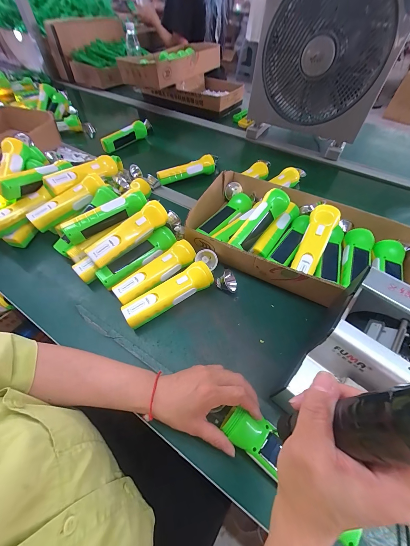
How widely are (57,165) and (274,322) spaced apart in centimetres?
58.0

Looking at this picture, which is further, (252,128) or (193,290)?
(252,128)

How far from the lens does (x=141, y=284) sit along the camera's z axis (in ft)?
1.322

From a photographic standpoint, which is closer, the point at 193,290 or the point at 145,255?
the point at 193,290

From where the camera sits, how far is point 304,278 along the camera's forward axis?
1.210 feet

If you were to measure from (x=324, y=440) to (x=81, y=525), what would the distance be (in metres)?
0.203

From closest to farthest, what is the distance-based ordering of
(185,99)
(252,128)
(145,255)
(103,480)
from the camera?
1. (103,480)
2. (145,255)
3. (252,128)
4. (185,99)

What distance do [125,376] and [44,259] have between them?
0.347 m

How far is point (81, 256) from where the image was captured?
0.435 meters

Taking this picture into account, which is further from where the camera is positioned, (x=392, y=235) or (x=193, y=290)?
(x=392, y=235)

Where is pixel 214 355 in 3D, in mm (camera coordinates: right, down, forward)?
(16, 132, 361)

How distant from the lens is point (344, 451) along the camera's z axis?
14.4cm

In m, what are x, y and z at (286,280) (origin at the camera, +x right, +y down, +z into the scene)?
(0.144, 0.013, 0.400)

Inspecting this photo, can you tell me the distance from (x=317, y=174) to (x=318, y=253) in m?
0.602

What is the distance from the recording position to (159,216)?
0.438 metres

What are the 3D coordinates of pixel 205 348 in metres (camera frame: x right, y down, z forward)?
(0.001, 0.123, 0.366)

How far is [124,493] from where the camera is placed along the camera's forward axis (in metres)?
0.238

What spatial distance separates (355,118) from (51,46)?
1349 millimetres

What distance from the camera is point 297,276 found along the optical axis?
1.225 ft

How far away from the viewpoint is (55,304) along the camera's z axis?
0.421m

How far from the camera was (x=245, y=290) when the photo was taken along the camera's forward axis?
16.91 inches

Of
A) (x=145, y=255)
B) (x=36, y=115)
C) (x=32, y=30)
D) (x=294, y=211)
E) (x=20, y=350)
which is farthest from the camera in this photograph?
(x=32, y=30)
